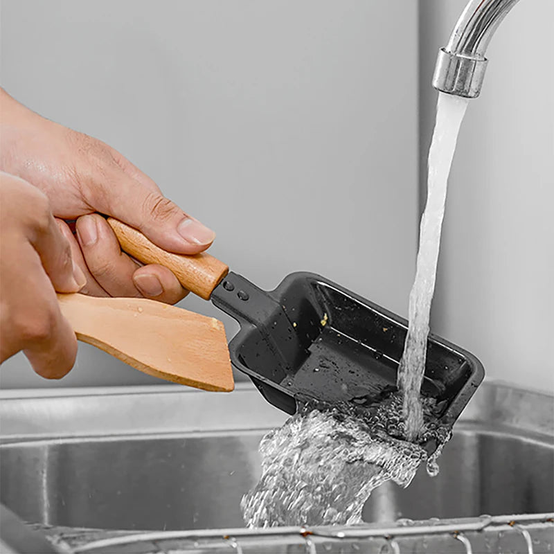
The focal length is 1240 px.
Between the wooden spatula at (154, 338) and the spot at (86, 16), the lens is nearest to the wooden spatula at (154, 338).
The depth at the spot at (519, 206) is 83.3 centimetres.
The spot at (395, 301) has a depth from the camera of 88.3 centimetres.
The z-distance from the camera to the spot at (460, 320) is 89.4 centimetres.
The distance of the spot at (395, 301) from the wooden spatula at (154, 338) is about 29.5 centimetres.
